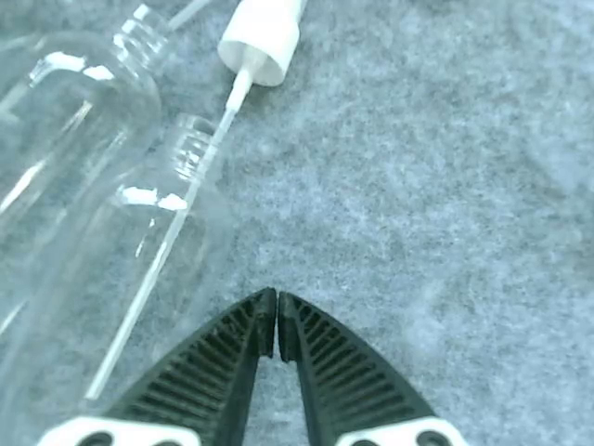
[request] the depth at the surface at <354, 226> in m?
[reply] 0.137 m.
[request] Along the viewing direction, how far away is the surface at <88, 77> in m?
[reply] 0.146 m.
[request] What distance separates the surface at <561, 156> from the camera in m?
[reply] 0.139 m.
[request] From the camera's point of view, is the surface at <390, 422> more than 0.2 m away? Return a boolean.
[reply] False
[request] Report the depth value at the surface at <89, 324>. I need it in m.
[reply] 0.133 m.
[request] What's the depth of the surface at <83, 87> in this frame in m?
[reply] 0.146 m.
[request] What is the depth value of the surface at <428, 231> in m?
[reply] 0.137 m.
